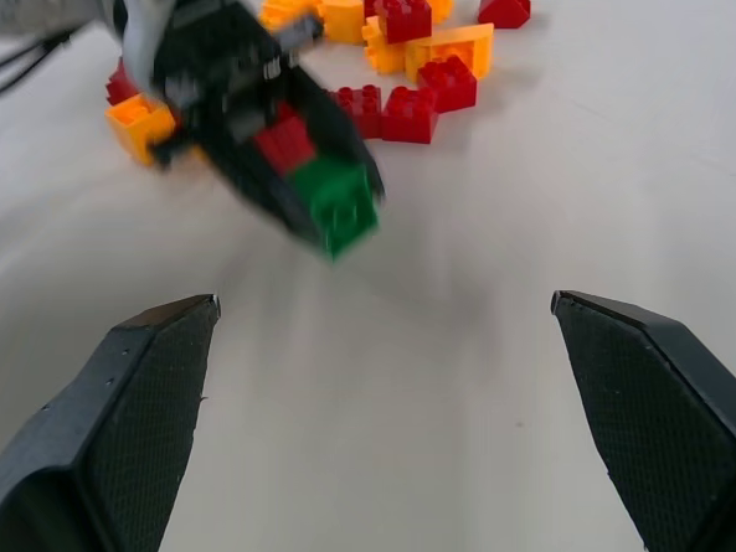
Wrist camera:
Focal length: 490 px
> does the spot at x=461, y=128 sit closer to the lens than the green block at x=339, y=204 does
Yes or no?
No
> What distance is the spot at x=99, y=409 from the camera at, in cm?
The camera is 6.0 centimeters from the spot at x=99, y=409.
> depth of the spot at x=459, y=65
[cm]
Its depth is about 32.6 centimeters.
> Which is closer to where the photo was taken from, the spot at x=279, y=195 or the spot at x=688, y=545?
The spot at x=688, y=545, by the look of it.
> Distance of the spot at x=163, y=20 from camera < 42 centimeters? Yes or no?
Yes
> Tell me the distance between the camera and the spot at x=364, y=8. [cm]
The depth is 38.7 centimeters.
